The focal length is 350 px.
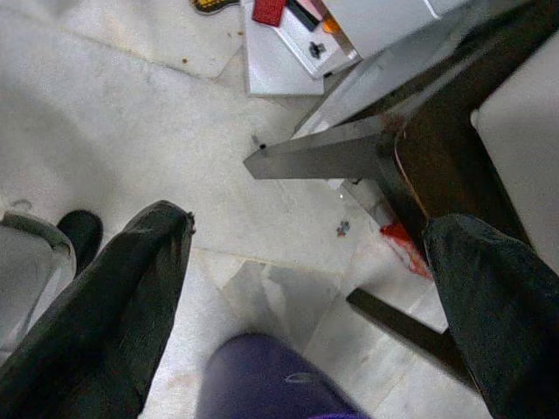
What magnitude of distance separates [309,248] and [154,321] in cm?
65.2

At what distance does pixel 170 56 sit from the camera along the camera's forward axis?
0.613 meters

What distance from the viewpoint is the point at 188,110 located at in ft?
2.051

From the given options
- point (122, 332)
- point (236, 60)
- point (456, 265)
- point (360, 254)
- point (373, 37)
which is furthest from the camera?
point (360, 254)

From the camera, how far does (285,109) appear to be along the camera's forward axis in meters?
0.674

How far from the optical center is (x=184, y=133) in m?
0.626

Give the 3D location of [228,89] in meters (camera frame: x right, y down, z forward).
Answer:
(-0.088, -0.214, 0.642)

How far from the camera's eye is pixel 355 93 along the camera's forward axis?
0.514 m

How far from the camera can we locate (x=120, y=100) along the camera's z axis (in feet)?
1.947

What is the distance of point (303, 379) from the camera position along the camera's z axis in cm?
47.0

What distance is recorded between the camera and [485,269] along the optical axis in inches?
2.94

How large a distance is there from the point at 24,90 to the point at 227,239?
40.0cm

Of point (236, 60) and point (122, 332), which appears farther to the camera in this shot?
point (236, 60)

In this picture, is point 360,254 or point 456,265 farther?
point 360,254

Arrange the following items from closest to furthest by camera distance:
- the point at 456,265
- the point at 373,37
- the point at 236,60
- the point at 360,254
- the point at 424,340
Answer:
the point at 456,265
the point at 373,37
the point at 424,340
the point at 236,60
the point at 360,254

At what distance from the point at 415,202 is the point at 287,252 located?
1.574 feet

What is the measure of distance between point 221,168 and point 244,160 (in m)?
0.044

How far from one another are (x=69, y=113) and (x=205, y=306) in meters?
0.401

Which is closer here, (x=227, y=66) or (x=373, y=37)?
(x=373, y=37)

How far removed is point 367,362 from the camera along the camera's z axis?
80.0cm

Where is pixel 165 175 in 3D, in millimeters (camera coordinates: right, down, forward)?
(-194, -57, 619)

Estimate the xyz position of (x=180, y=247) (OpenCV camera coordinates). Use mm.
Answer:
(-24, 10, 90)

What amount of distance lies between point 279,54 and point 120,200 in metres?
0.372
